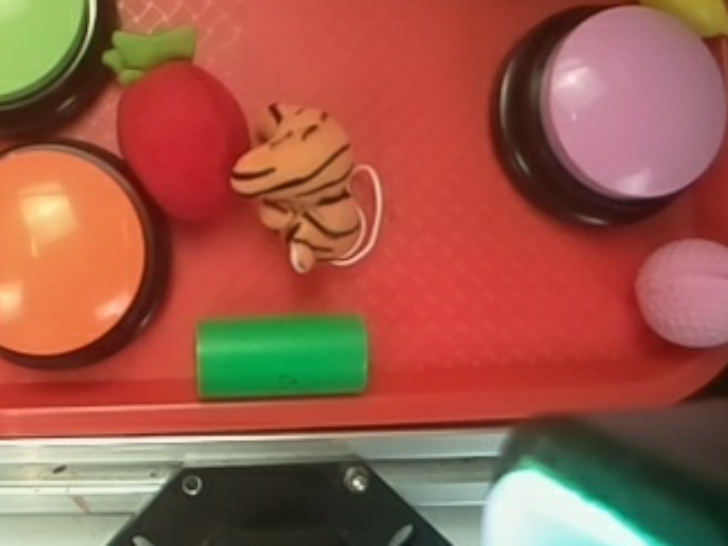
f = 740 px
> Between the pink ball at (697, 295) and the strawberry at (178, 131), which is at greater depth?
The pink ball.
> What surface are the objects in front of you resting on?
A red textured plastic tray
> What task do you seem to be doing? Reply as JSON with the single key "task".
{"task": "possibly picking or sorting small toys and objects"}
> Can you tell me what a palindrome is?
A palindrome is a word or phrase that reads the same forwards and backwards, such as "level".
> Distance from the pink ball at (697, 295) to the strawberry at (178, 131) in centimetres?
~20.4 centimetres.
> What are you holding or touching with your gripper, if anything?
Nothing that can be seen
> How far does the camera sit from the green cylinder at (284, 358) in centimetres?
~27.8 centimetres.
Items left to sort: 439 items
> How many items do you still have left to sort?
I have 439 items left to sort.
